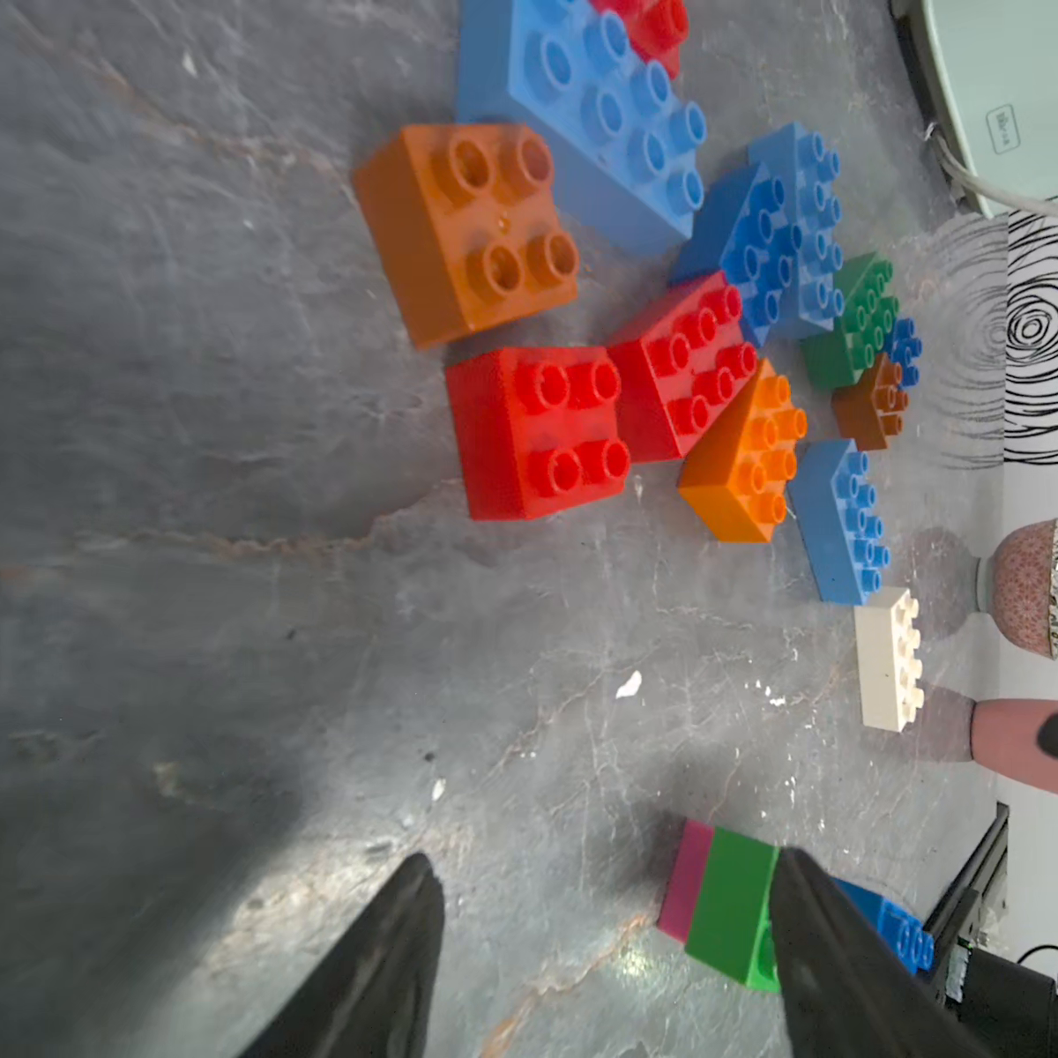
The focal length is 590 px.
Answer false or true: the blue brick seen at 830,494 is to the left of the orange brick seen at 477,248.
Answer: false
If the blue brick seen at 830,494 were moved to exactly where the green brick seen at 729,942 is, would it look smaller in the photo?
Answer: no
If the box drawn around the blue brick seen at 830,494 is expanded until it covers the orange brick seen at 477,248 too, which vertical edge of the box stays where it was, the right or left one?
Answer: right
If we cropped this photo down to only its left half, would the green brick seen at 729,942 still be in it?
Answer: no
